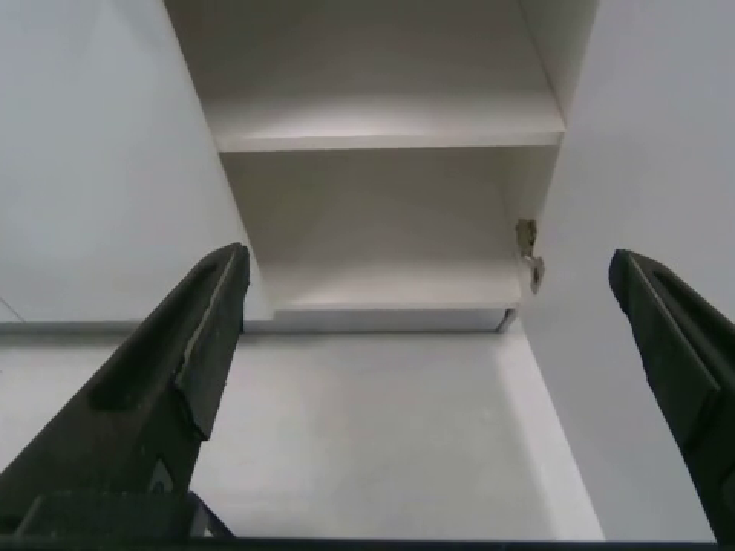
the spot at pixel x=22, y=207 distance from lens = 23.6 in
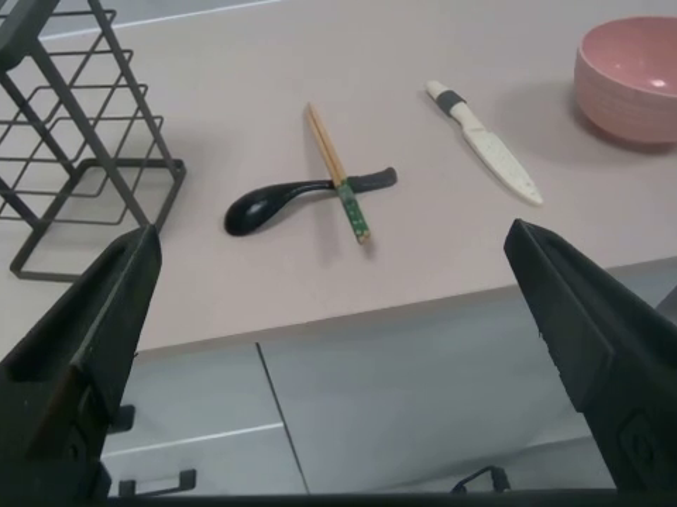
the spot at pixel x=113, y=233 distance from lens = 15.5 in
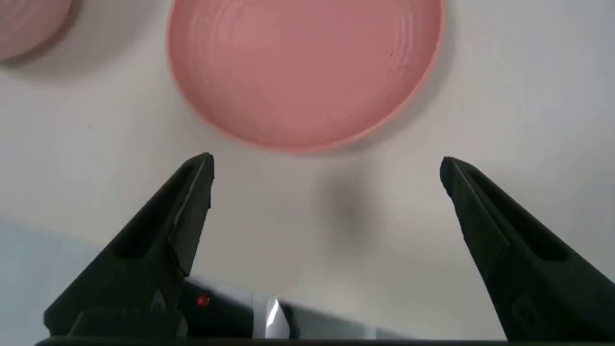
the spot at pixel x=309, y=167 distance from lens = 8.3 in
